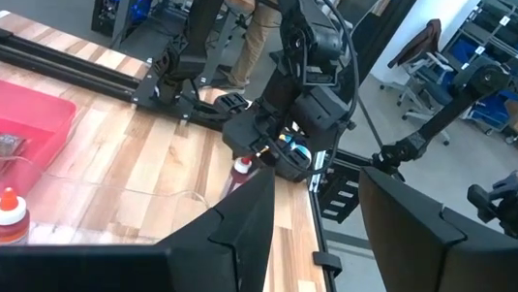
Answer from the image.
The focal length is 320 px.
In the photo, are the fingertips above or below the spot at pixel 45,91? below
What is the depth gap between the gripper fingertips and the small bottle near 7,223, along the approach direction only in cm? 16.7 cm
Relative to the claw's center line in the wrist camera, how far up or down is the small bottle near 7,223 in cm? down 14.6 cm
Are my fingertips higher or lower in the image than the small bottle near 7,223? higher
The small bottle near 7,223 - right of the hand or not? no
